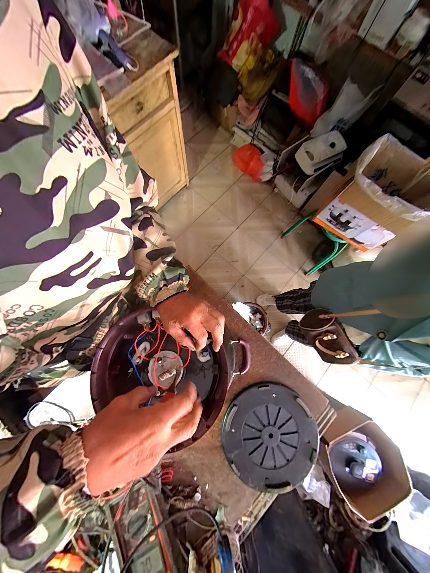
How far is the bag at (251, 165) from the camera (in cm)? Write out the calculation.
Edge pixels: (233, 155), (273, 173)
Real span ≈ 31.6 cm
Span in pixels = √((273 - 233)² + (173 - 155)²) = 44 px
Focal length ≈ 180 px
Depth = focal length · real span / span in pixels = 180 · 31.6 / 44 = 129.3 cm
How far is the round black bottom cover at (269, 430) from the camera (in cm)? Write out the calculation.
Edge pixels: (267, 381), (267, 491)
Real span ≈ 30.0 cm
Span in pixels = 491 - 381 = 110 px
Depth = focal length · real span / span in pixels = 180 · 30.0 / 110 = 49.1 cm
